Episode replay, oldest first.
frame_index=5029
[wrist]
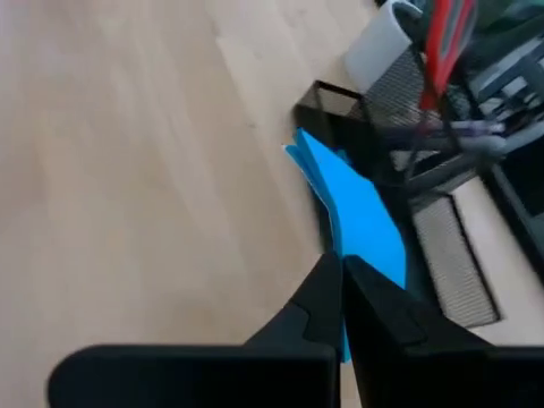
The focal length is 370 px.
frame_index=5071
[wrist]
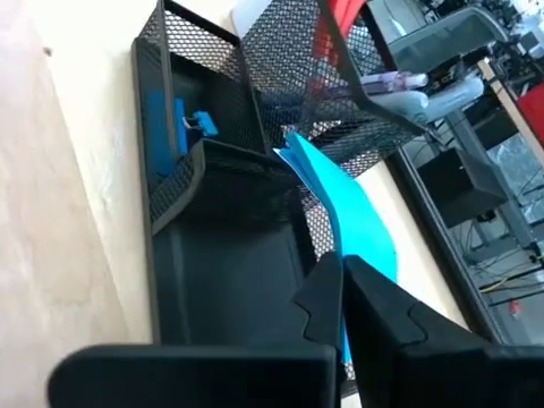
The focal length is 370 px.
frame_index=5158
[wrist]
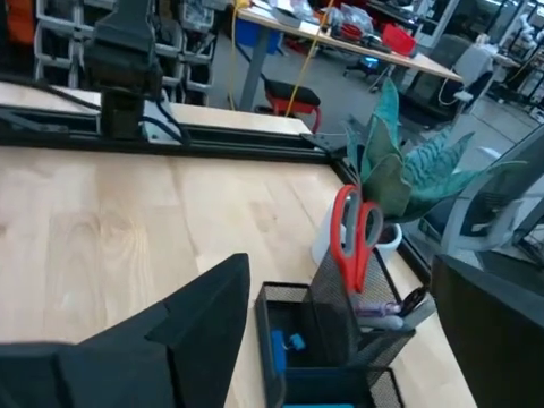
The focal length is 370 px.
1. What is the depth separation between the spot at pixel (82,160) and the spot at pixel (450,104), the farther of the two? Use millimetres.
2497
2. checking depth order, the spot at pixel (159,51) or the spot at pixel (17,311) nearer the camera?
spot at pixel (17,311)
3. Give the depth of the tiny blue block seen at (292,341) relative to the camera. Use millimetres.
358
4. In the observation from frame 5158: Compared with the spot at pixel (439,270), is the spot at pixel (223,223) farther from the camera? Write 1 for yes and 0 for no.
1
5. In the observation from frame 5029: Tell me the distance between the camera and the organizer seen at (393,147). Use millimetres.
281
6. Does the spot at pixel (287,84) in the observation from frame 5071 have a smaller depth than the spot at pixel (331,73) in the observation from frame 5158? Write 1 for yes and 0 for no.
1
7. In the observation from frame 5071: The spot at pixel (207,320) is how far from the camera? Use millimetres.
167
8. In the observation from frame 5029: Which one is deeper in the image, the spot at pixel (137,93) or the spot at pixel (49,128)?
spot at pixel (137,93)
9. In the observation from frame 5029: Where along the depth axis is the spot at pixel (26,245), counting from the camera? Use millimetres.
181
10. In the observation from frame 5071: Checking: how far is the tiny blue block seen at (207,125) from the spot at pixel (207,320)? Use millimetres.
113
